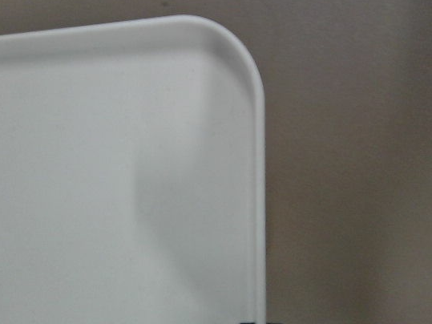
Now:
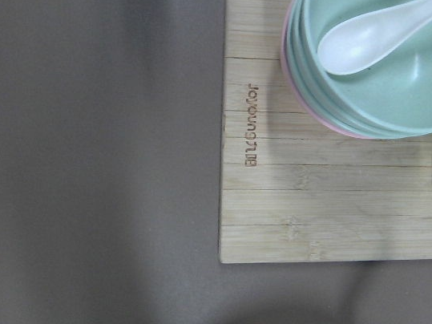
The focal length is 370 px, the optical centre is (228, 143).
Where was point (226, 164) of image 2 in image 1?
out of view
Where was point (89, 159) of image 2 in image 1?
out of view
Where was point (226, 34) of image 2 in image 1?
out of view
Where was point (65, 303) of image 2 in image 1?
out of view
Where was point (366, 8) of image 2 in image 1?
out of view
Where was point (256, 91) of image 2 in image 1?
out of view
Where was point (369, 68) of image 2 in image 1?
out of view
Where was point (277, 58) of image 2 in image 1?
out of view
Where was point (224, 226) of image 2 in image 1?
out of view
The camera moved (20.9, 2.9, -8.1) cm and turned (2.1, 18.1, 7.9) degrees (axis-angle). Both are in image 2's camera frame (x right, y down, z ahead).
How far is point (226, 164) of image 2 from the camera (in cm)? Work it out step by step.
Same point in image 1: out of view, so can't triangulate
Depth by eye ≈ 31.4 cm
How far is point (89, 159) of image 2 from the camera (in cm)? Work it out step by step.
Same point in image 1: out of view, so can't triangulate
Depth by eye ≈ 31.3 cm
